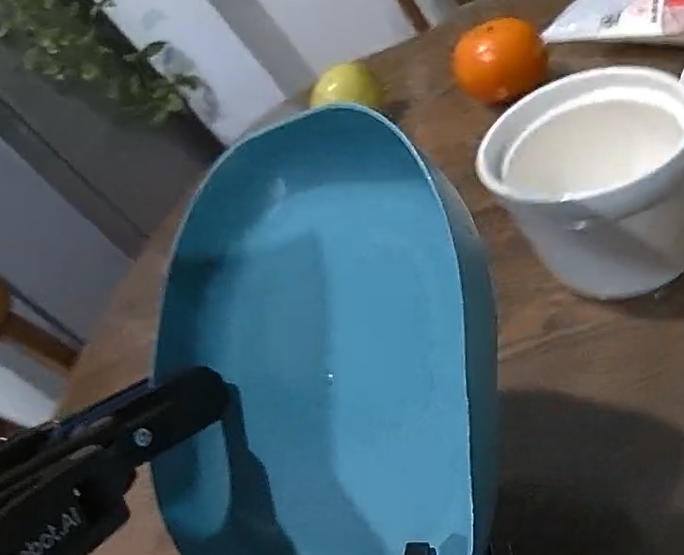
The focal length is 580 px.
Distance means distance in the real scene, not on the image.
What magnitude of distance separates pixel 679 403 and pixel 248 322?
14.6cm

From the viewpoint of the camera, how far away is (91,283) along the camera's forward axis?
1294mm

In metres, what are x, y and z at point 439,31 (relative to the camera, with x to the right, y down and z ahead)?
(0.083, -0.245, 0.531)

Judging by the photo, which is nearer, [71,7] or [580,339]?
[580,339]

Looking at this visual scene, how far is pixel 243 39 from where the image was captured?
1.291 m

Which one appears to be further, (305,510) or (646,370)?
(646,370)

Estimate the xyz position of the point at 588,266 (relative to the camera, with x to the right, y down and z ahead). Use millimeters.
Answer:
(88, -6, 197)

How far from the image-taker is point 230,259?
0.619 ft

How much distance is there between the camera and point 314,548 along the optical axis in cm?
15.0

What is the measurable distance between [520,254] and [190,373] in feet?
0.521

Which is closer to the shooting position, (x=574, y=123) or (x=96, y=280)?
(x=574, y=123)

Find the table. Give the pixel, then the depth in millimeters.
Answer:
[648,427], 168 millimeters

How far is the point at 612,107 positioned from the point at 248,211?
0.147 m

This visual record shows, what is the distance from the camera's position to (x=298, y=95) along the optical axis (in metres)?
0.632

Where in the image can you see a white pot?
(601, 173)

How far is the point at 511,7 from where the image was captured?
48.6 centimetres

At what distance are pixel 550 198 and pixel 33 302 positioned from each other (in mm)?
1488

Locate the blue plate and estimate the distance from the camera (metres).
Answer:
[319, 352], 0.170 metres

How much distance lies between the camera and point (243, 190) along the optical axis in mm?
179

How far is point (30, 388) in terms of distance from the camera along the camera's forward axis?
5.597ft
